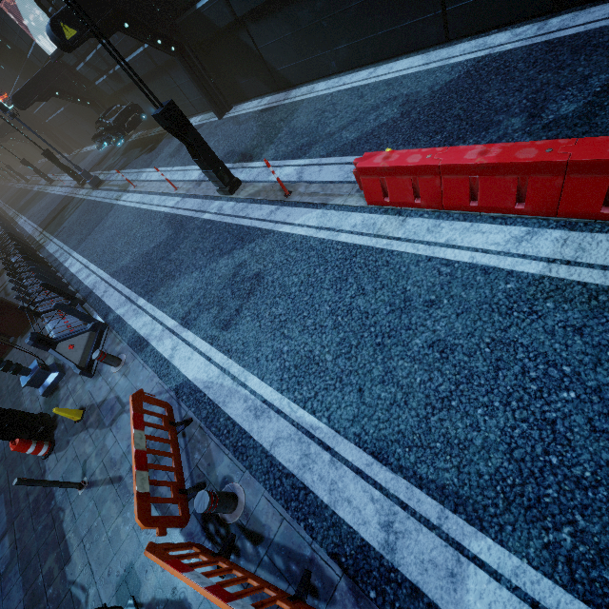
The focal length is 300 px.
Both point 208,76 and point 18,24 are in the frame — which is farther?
point 18,24

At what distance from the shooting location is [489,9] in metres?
6.31

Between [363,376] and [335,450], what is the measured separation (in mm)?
974

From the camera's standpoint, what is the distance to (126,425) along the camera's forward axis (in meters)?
5.84

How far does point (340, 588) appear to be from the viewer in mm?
3027

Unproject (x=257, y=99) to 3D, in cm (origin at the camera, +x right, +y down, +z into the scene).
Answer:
(-183, -798, 1185)

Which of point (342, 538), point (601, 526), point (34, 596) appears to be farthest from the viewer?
point (34, 596)

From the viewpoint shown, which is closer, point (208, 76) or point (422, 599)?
point (422, 599)

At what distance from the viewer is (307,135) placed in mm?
8273

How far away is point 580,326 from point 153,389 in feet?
21.8

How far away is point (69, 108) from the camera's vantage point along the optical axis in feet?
74.7

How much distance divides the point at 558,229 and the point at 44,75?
82.3 ft

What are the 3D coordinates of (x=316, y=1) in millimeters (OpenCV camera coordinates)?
(309, -7885, 7922)

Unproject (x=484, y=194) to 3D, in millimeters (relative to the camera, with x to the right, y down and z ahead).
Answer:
(2454, -1496, 4145)

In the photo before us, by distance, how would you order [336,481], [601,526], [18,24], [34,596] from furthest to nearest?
[18,24] → [34,596] → [336,481] → [601,526]

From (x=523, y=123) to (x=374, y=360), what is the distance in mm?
4541

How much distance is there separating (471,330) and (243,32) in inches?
461

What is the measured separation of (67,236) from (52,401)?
1124cm

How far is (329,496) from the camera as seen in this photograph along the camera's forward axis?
350 cm

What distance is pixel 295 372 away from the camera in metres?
4.58

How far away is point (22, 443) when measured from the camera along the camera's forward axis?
246 inches

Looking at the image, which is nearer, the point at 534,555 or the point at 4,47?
the point at 534,555

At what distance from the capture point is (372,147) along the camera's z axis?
655 centimetres
